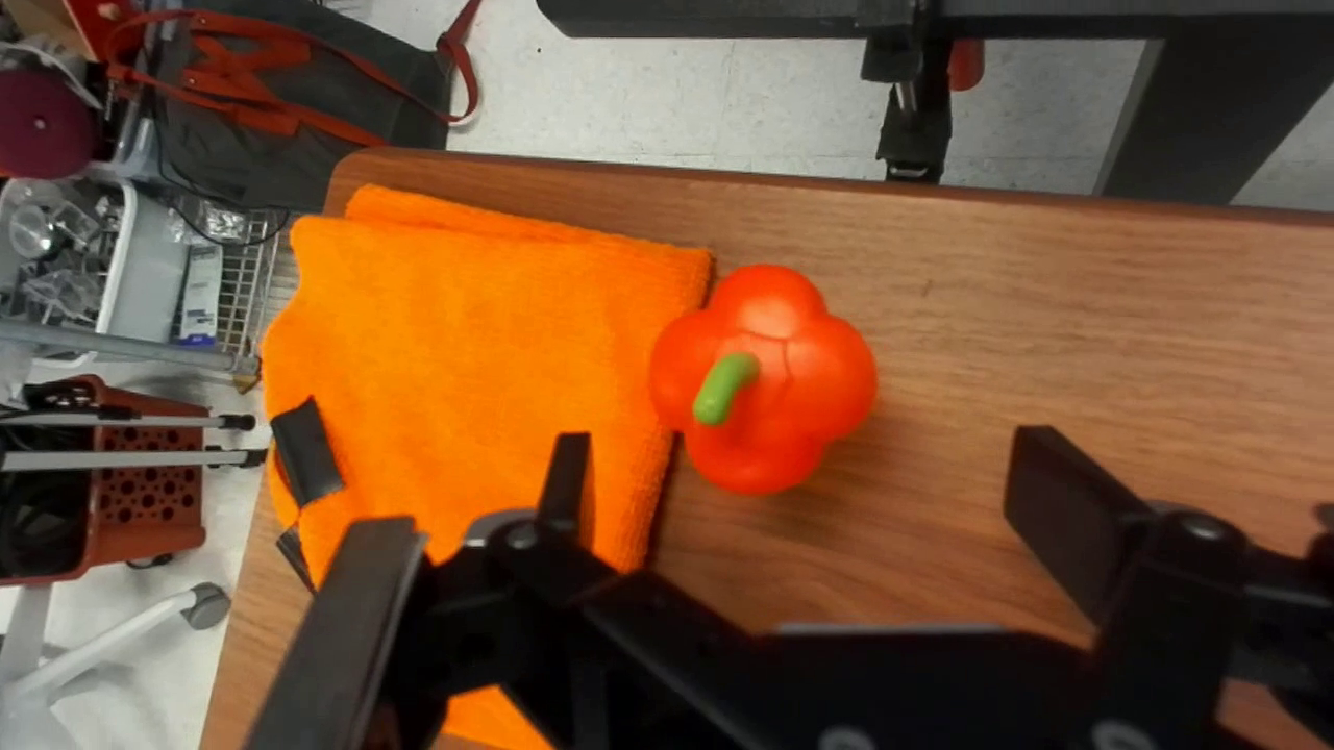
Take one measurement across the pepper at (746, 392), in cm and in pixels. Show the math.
Real span ≈ 4.6 cm
Edge pixels: (687, 450), (830, 313)
Span in pixels = √((830 − 687)² + (450 − 313)²) = 198 px
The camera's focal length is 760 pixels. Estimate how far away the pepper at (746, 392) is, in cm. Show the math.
Distance from the camera = focal length × real span / span in pixels = 760 × 4.6 / 198 = 17.7 cm
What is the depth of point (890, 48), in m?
0.241
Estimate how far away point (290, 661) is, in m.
0.089
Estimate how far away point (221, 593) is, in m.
1.356
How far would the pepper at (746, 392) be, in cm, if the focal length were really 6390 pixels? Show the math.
Distance from the camera = focal length × real span / span in pixels = 6390 × 4.6 / 198 = 148.5 cm
